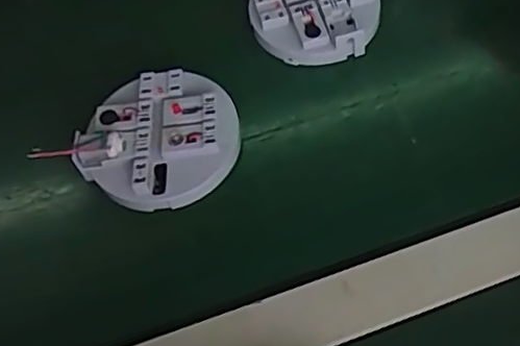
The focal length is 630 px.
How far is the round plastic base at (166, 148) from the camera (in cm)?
43.3
